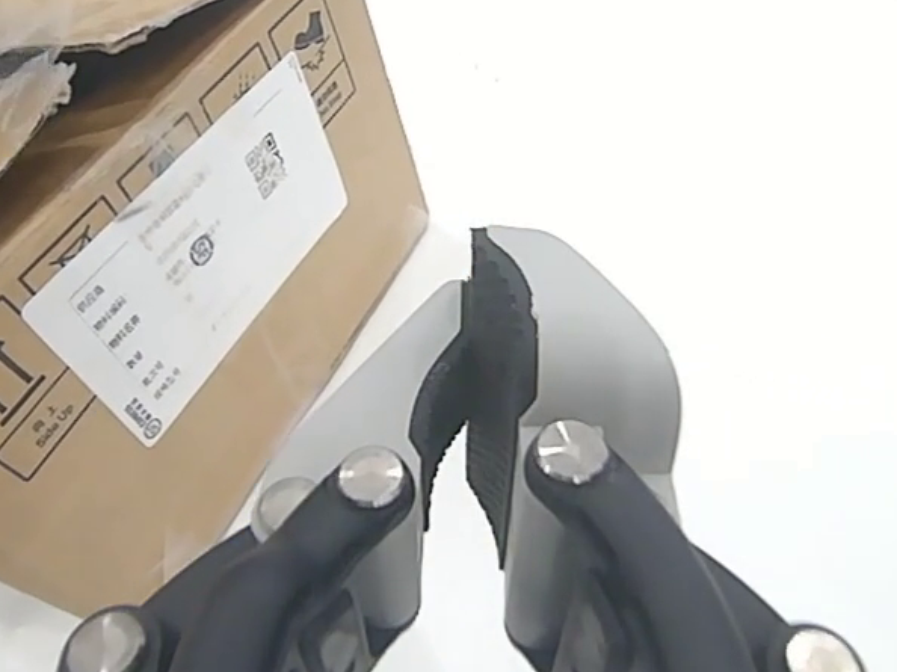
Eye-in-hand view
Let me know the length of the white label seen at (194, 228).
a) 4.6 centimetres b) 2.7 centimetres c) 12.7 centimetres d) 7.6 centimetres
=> c
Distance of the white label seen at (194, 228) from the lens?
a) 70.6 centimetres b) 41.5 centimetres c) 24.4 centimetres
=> c
